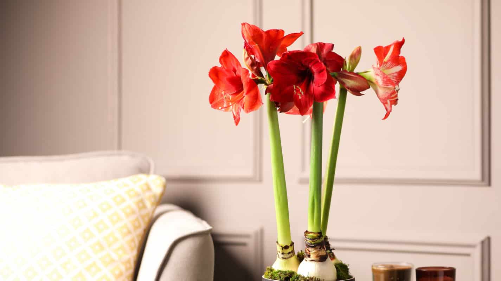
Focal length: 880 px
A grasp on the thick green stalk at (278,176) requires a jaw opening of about 0.02 m.
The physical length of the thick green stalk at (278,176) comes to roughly 0.27 m.
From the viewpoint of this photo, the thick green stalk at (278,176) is 1.57 m away.
